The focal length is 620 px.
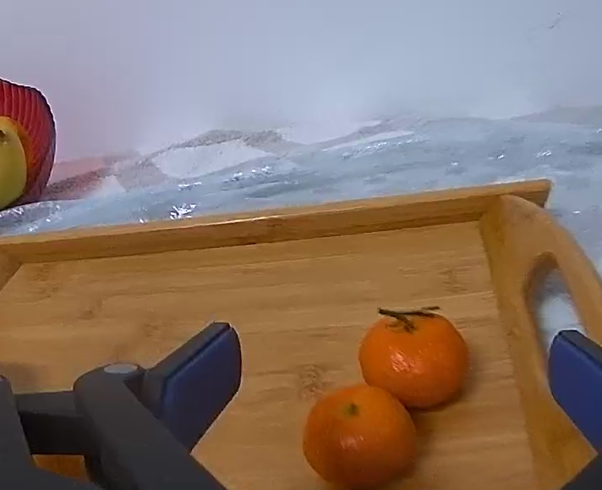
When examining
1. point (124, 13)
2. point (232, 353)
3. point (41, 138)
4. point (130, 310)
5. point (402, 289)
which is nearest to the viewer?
point (232, 353)

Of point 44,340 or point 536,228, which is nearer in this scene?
point 536,228

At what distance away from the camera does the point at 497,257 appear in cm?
30.2

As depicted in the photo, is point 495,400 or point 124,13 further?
point 124,13

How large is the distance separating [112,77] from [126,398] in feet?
2.09

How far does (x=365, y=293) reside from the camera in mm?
308

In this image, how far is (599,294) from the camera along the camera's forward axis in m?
0.22

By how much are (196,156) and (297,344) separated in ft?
1.15

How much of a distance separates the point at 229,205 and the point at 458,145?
0.583ft

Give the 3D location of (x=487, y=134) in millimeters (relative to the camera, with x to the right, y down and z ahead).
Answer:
(141, -83, 459)

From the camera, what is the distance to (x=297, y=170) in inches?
18.40

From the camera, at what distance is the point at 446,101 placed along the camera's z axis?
2.043 feet

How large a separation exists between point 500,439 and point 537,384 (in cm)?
2.6

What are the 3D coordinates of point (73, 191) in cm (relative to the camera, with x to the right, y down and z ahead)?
(-21.3, -4.5, 56.0)

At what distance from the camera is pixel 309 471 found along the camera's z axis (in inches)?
8.66

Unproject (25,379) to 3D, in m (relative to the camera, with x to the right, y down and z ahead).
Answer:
(-0.140, 0.069, 0.294)

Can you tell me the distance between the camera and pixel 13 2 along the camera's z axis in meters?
0.64

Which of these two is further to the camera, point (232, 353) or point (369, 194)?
point (369, 194)

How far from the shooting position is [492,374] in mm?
240

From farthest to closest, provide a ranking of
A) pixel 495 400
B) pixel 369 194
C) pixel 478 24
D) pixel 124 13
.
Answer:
pixel 124 13 → pixel 478 24 → pixel 369 194 → pixel 495 400

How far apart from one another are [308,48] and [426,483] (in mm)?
502

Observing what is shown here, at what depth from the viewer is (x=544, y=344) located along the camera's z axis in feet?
0.79

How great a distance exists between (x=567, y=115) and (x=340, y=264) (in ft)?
1.17
